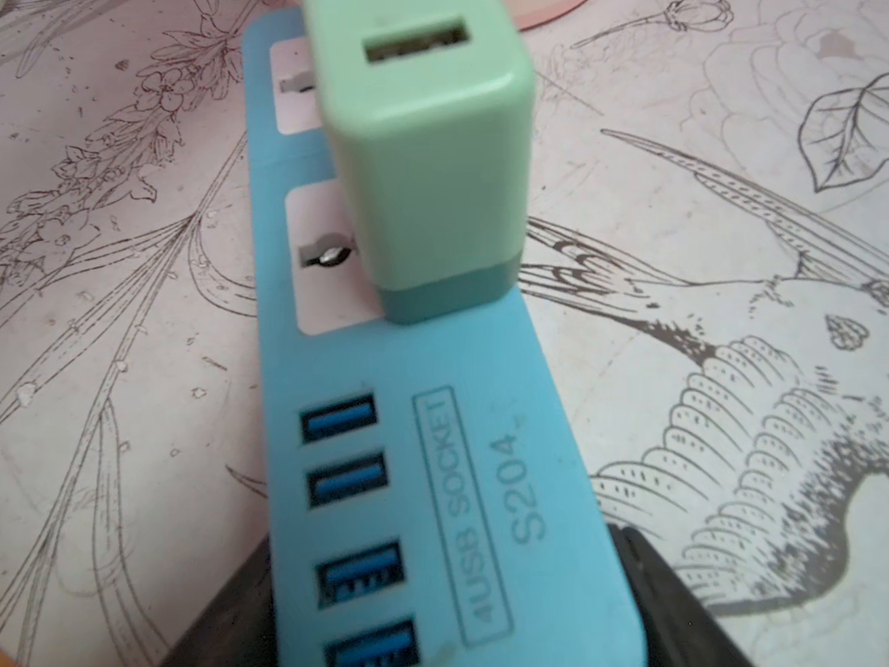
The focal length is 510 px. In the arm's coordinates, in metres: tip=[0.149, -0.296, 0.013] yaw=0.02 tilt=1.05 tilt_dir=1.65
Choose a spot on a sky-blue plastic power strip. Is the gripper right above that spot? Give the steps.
Sky-blue plastic power strip: at (499, 636)
Spot straight below the gripper: (462, 556)
Error right in the picture ~ 0.009 m
Error up in the picture ~ -0.011 m
Picture right, in the arm's axes = (cos(yaw), sin(yaw)) = (cos(0.02), sin(0.02)) = (1.000, 0.020)
Picture up, in the arm's axes = (-sin(yaw), cos(yaw)) = (-0.020, 1.000)
Move = error right * picture right + error up * picture up = 0.009 * (1.000, 0.020) + (-0.011) * (-0.020, 1.000) = (0.009, -0.011) m
Target = tip + move = (0.149, -0.296) + (0.009, -0.011) = (0.158, -0.307) m
Length of the move = sqrt(0.009**2 + (-0.011)**2) = 0.014 m
Lined up (within 0.02 m)? 0.014 < 0.02, so yes
